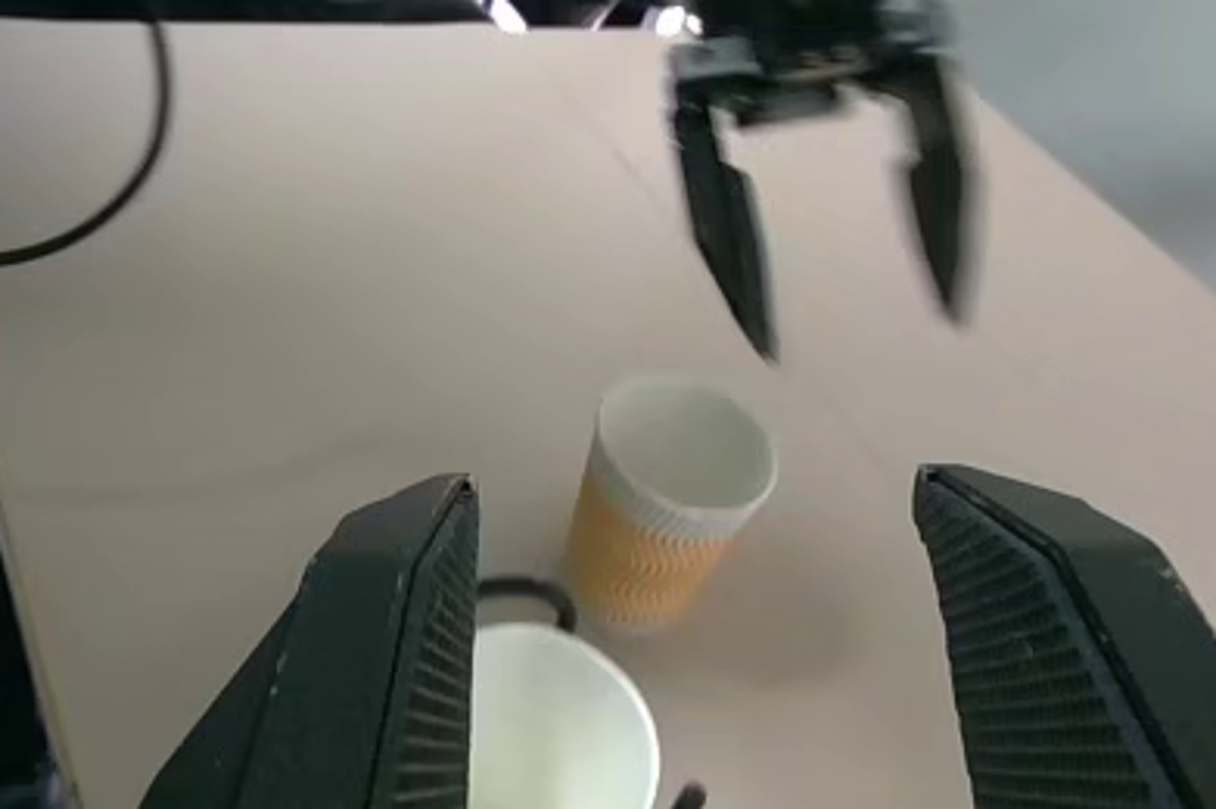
Side to side, the width of the cup at 682,465 is about 57 mm.
The camera depth at the cup at 682,465 is 454 mm.
Physically, the cup at 682,465 is about 94 mm in length.
